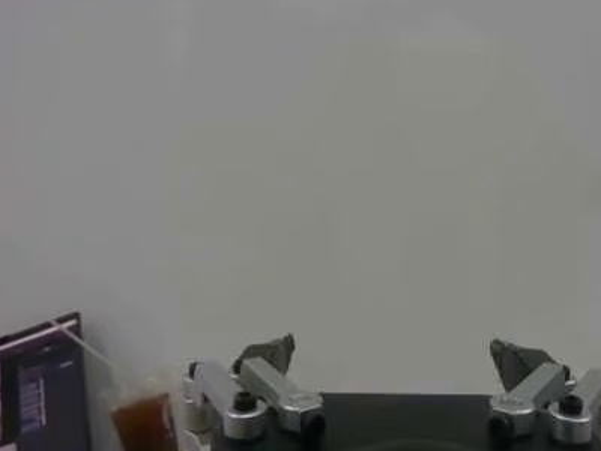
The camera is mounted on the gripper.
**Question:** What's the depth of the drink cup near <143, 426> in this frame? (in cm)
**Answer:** 68.8 centimeters

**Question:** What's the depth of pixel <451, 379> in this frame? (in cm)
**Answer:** 65.3 centimeters

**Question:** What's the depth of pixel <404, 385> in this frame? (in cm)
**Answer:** 67.1 centimeters

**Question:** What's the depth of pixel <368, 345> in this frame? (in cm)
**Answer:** 68.9 centimeters

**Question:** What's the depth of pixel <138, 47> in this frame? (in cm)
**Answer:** 81.8 centimeters

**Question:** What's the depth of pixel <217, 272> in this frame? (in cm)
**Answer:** 76.2 centimeters

